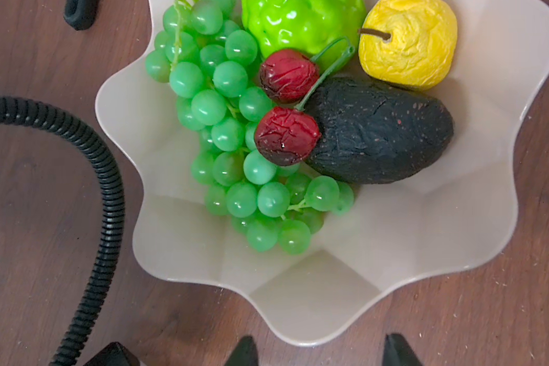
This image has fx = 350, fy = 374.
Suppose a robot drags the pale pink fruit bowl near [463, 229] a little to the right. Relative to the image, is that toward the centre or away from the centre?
away from the centre

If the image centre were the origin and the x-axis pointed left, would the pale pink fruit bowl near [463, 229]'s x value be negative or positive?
negative

